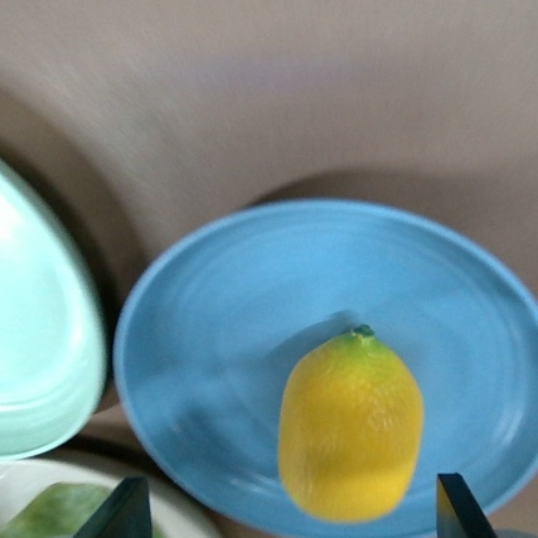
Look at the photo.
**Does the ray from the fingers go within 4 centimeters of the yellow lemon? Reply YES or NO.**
YES

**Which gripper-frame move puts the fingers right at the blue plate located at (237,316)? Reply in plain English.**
About 3.2 centimeters left, 4.5 centimeters up and 7.9 centimeters forward.

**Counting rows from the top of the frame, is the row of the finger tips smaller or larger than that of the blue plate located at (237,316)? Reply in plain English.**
The row number is larger for the finger tips.

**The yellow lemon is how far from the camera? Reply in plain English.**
Its depth is about 18.8 centimeters.

